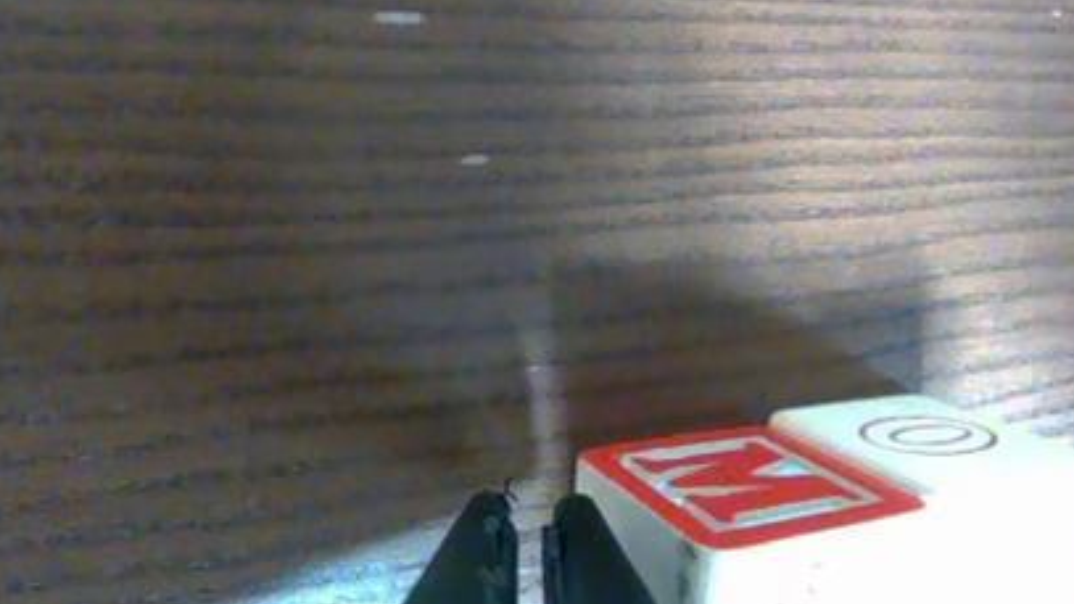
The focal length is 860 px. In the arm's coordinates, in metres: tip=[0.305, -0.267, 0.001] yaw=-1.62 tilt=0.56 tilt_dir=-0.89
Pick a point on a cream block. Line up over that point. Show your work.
Cream block: pixel (843, 528)
Where the gripper would land: (486, 503)
Gap right in the image ≈ 0.026 m
Gap up in the image ≈ 0.005 m (measured in the arm's xy plane; from this camera angle, the point appears below the landing spot)
Image right, in the arm's axes = (cos(yaw), sin(yaw)) = (cos(-1.62), sin(-1.62)) = (-0.049, -0.999)
Image up, in the arm's axes = (-sin(yaw), cos(yaw)) = (0.999, -0.049)
Move = gap right × image right + gap up × image up = 0.026 × (-0.049, -0.999) + 0.005 × (0.999, -0.049) = (0.004, -0.026) m
Target = tip + move = (0.305, -0.267) + (0.004, -0.026) = (0.309, -0.293) m
Length of the move = √(0.004² + (-0.026)²) = 0.026 m
Already lined up (within 0.02 m)? 0.026 ≥ 0.02, so no
